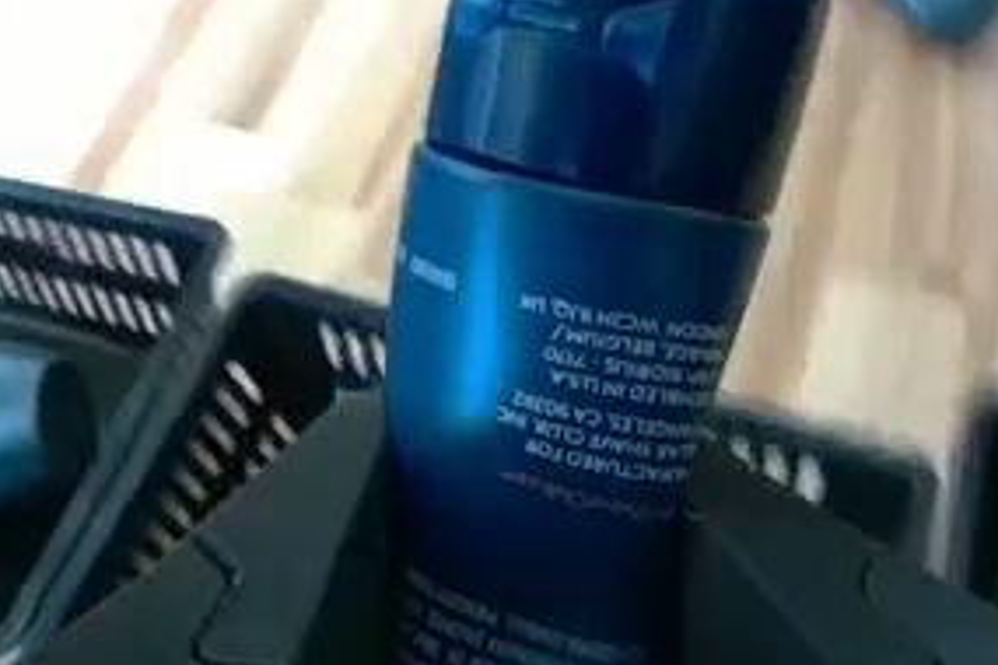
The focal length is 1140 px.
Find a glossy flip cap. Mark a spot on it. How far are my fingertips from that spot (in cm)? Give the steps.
Where the fingertips would meet: at (497, 472), depth ≈ 11.0 cm
Glossy flip cap: at (632, 36), depth ≈ 7.6 cm
Ahead = object depth - fingertip depth = 7.6 - 11.0 = -3.4 cm
Right of the fingertips ≈ 0.6 cm
Down from the fingertips ≈ -3.5 cm
Distance = √(ahead² + right² + down²) = √((-3.4)² + 0.6² + (-3.5)²) = 4.9 cm
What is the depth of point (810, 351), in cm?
29.4
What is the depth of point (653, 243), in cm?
7.8
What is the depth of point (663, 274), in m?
0.079
